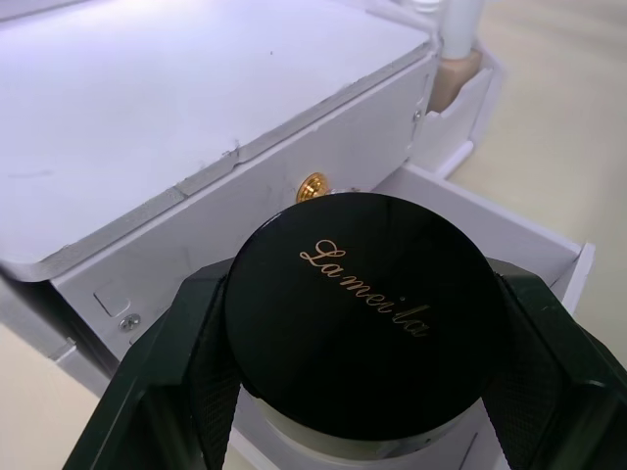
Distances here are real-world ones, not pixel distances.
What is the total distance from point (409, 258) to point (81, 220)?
0.225 ft

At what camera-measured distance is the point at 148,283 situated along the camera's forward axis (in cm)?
9.2

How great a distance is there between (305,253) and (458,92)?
207 mm

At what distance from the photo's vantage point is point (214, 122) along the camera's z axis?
0.107 metres

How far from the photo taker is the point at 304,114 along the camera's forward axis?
110 millimetres

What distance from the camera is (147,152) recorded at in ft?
0.321

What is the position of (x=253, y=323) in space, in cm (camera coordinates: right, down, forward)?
(-1.1, 1.6, 6.8)

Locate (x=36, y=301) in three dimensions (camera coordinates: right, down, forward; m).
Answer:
(-0.056, 0.013, 0.076)

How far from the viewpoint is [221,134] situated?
103 mm

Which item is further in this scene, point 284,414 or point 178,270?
point 178,270

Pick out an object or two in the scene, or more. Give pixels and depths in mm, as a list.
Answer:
- black compact [358, 312]: 69 mm

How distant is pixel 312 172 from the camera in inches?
4.87

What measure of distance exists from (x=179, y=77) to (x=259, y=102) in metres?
0.033

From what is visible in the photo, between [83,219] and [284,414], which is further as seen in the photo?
[83,219]

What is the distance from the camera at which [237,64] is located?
0.132 m

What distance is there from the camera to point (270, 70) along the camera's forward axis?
0.424 feet

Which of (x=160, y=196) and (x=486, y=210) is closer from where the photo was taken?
(x=160, y=196)

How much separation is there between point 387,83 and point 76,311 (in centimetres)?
11.5
